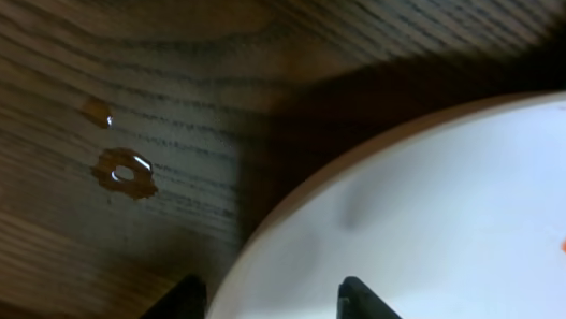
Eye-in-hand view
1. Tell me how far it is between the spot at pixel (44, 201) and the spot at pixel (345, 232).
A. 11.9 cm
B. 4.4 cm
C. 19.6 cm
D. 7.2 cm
A
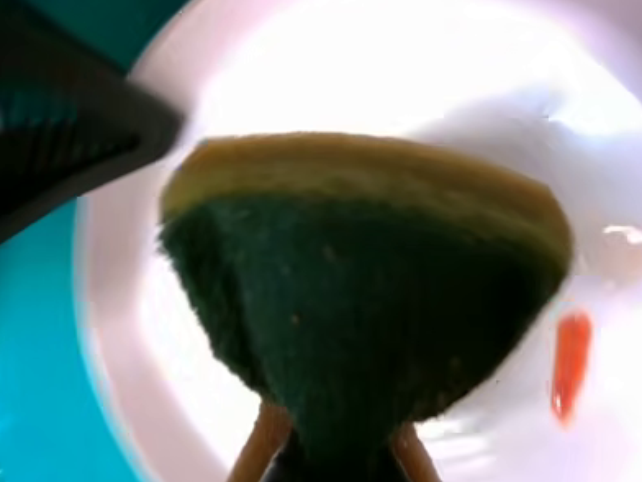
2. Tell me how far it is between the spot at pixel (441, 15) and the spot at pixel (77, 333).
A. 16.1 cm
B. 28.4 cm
A
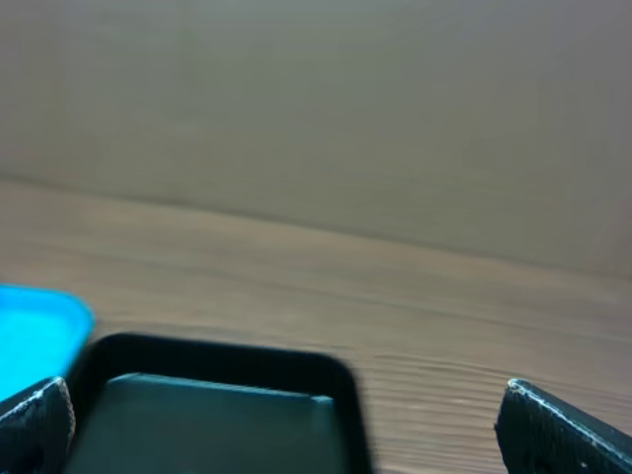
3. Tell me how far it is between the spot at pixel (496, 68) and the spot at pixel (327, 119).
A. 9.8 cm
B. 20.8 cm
B
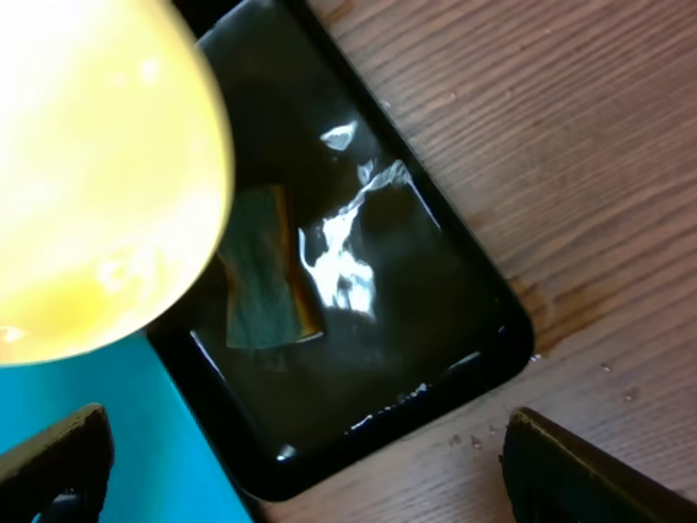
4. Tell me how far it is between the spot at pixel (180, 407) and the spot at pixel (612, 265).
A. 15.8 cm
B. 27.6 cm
B
